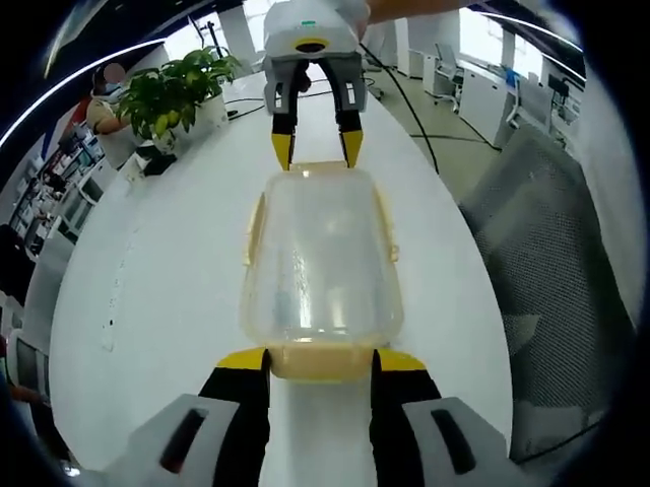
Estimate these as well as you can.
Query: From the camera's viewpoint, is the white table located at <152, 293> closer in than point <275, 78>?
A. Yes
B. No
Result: B. No
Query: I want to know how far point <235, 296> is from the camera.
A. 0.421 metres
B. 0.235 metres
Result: B. 0.235 metres
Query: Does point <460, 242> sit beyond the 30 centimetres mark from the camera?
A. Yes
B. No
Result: B. No
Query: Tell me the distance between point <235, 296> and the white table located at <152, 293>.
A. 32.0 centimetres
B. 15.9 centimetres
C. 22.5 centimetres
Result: B. 15.9 centimetres
